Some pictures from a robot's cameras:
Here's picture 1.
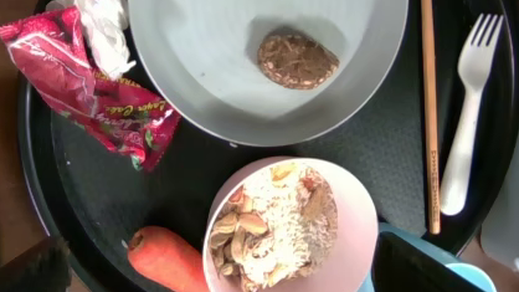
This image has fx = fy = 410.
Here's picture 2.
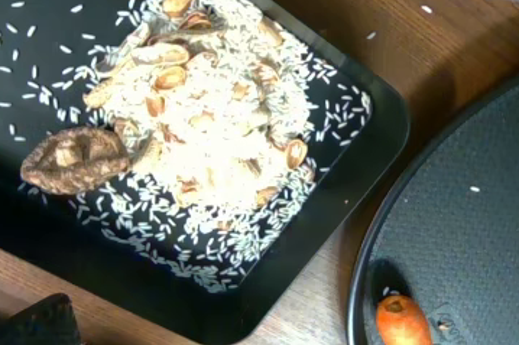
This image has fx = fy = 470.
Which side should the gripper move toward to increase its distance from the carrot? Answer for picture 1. Right
